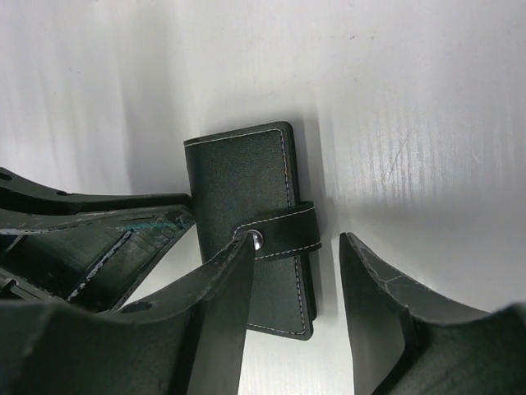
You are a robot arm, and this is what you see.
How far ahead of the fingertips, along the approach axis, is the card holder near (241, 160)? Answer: About 0.048 metres, forward only.
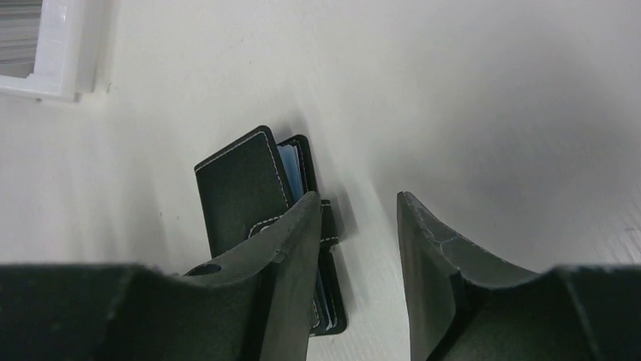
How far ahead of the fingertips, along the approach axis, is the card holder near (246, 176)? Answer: About 0.036 metres, forward only.
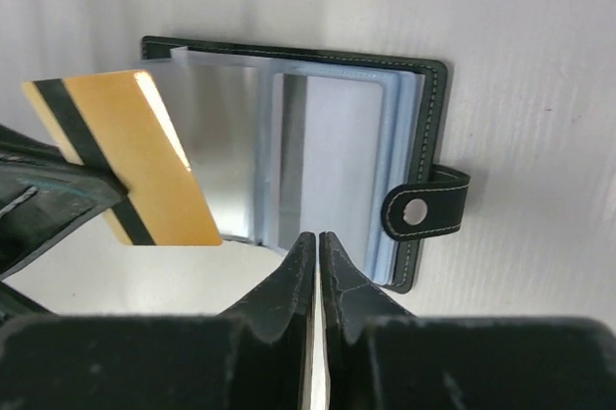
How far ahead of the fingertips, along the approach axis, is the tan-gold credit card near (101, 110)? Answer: About 0.041 metres, forward only.
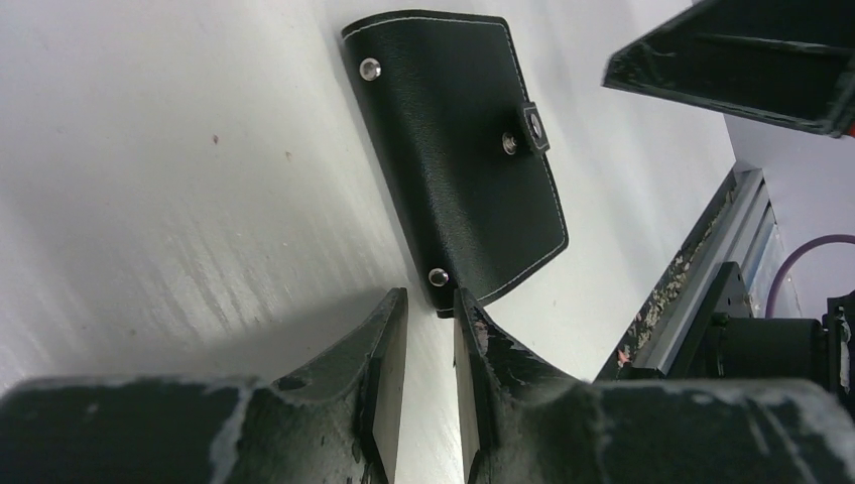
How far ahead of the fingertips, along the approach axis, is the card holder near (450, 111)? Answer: About 0.057 metres, forward only.
